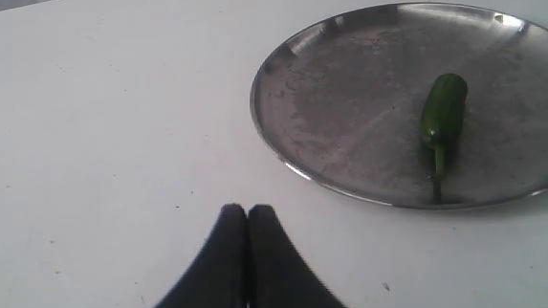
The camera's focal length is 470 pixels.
Operator: Looking at this frame, how far are the fingertips from the plate at pixel [347, 97]? (in centimetres) Tell me briefly.
Robot: 28.6cm away.
